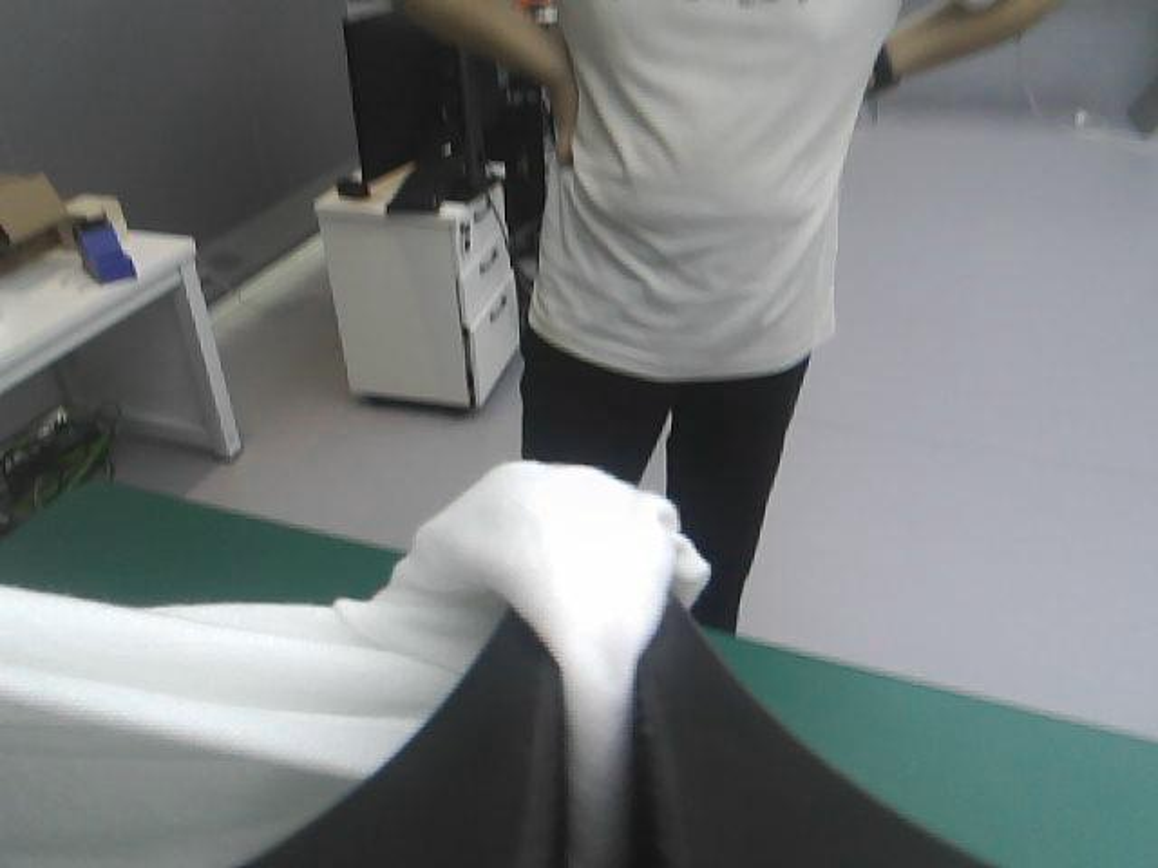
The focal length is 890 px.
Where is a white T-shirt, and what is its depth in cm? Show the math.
Position in the image: (690, 252)
Edge pixels: (562, 170), (836, 195)
Span in pixels = √((836 − 562)² + (195 − 170)²) = 275 px
True span ≈ 33.7 cm
Depth = focal length × true span / span in pixels = 890 × 33.7 / 275 = 109.1 cm
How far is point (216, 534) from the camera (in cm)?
90.4
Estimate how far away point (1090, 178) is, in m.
3.731
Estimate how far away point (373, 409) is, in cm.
252.0
